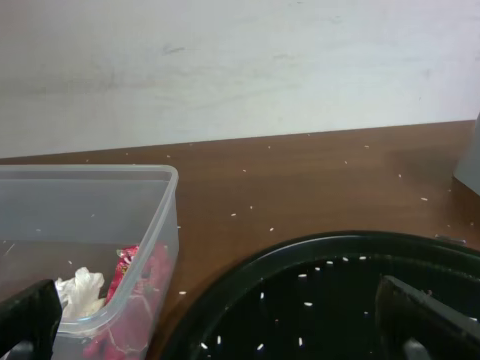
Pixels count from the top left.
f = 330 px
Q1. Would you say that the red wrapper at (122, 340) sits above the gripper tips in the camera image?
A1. No.

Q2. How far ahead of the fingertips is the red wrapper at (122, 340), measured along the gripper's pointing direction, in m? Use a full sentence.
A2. The axial distance from the jaws to the red wrapper at (122, 340) is 0.074 metres.

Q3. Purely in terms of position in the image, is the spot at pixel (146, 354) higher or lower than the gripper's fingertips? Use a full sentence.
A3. In the image, the spot at pixel (146, 354) appears lower than the gripper's fingertips.

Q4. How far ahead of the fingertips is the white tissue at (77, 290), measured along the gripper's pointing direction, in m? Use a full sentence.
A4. The axial distance from the jaws to the white tissue at (77, 290) is 0.150 metres.

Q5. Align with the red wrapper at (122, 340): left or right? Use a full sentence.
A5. With the gripper as reference, the red wrapper at (122, 340) sits to the left.

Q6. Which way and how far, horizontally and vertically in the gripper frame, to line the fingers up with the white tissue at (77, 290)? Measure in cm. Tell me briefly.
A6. It's 13.0 centimetres left and 14.8 centimetres down.

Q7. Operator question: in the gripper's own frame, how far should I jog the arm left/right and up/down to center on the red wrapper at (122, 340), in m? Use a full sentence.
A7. It's 0.064 metres left and 0.117 metres down in the gripper's frame.

